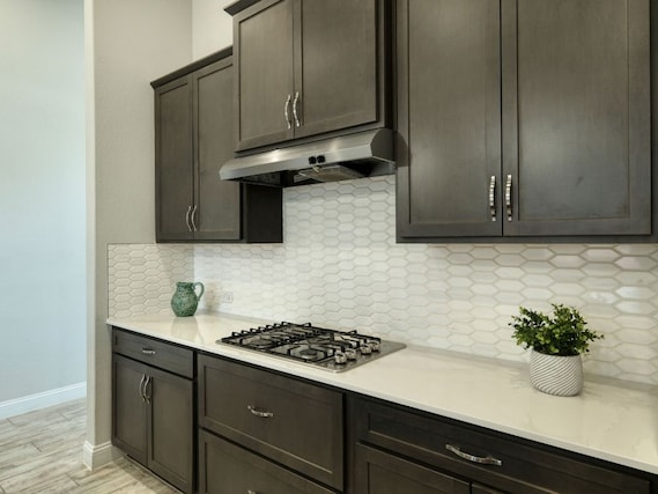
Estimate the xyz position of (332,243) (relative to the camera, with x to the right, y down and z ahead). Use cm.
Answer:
(2, -2, 234)

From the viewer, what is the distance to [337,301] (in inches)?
91.4

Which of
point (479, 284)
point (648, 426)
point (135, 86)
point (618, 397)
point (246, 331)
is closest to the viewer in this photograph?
point (648, 426)

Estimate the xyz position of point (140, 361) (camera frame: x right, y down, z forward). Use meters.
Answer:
(-1.12, 0.68, 2.48)

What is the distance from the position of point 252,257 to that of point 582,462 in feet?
6.94

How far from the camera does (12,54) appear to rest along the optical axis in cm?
344

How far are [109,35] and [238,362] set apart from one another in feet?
7.76

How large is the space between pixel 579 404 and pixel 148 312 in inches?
102

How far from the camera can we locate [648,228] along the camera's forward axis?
3.85 ft

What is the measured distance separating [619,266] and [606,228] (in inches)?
14.8

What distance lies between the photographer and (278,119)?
2.02m

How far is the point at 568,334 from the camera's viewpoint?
1.38m

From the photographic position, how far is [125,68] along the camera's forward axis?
2.84 metres

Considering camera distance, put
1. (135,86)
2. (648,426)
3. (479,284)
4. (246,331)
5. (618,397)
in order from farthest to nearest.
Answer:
(135,86) → (246,331) → (479,284) → (618,397) → (648,426)

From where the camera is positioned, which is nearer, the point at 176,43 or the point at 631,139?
the point at 631,139

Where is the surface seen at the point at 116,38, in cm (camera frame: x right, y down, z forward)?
(-143, -140, 280)

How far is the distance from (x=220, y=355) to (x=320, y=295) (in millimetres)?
678

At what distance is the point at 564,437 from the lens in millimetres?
1077

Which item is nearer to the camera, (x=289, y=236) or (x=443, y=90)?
(x=443, y=90)

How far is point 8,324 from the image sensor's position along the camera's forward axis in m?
3.43

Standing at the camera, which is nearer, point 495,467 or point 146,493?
point 495,467

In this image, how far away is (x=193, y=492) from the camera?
2116 millimetres

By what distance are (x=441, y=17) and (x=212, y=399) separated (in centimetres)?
192
